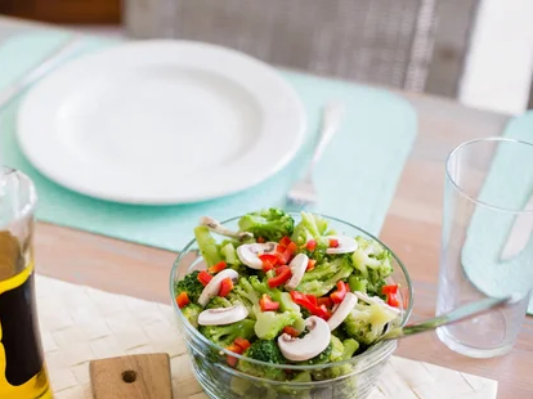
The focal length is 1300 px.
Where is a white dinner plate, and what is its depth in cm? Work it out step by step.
Pixel: (161, 122)
Opposite edges: (17, 128), (303, 117)
Apparent size = √((303 - 17)² + (128 - 117)²) = 286 px
Real size ≈ 27.0 cm
Distance from the camera = focal length · real size / apparent size = 1300 · 27.0 / 286 = 122.7 cm
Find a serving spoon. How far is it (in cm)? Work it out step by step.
Pixel: (449, 317)
Opposite edges: (371, 344), (520, 295)
Apparent size = √((520 - 371)² + (344 - 295)²) = 157 px
Real size ≈ 10.4 cm
Distance from the camera = focal length · real size / apparent size = 1300 · 10.4 / 157 = 86.1 cm
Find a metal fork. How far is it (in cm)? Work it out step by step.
Pixel: (325, 139)
Opposite edges: (295, 209), (337, 103)
Apparent size = √((337 - 295)² + (209 - 103)²) = 114 px
Real size ≈ 10.1 cm
Distance from the camera = focal length · real size / apparent size = 1300 · 10.1 / 114 = 115.2 cm
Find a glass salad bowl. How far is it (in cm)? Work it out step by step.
Pixel: (286, 380)
Opposite edges: (191, 357), (386, 362)
Apparent size = √((386 - 191)² + (362 - 357)²) = 195 px
Real size ≈ 13.7 cm
Distance from the camera = focal length · real size / apparent size = 1300 · 13.7 / 195 = 91.3 cm
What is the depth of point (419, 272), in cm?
107.4
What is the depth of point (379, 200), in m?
1.15
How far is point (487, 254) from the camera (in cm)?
101.5
